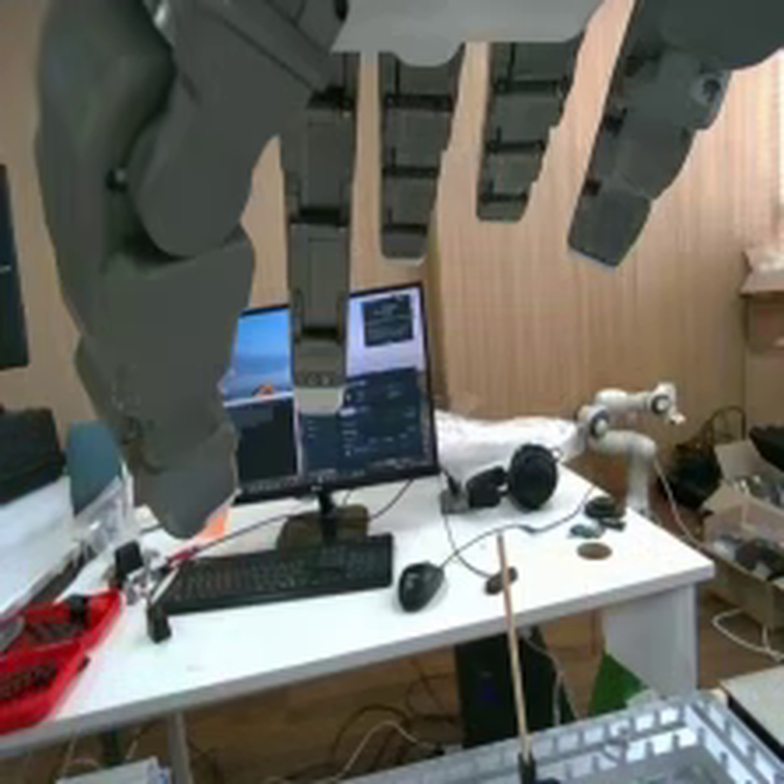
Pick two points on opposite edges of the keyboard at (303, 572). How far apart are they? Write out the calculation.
Real size ≈ 42.4 cm
Endpoints: (164, 590), (390, 561)
Size in pixels = √((390 - 164)² + (590 - 561)²) = 228 px
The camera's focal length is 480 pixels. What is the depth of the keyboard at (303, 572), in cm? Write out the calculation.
Depth = focal length × real size / size in pixels = 480 × 42.4 / 228 = 89.3 cm
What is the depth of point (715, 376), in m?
2.89
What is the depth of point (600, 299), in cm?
270.6
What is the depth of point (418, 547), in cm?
94.6
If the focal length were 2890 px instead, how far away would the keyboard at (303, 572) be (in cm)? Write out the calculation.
Depth = focal length × real size / size in pixels = 2890 × 42.4 / 228 = 537.4 cm
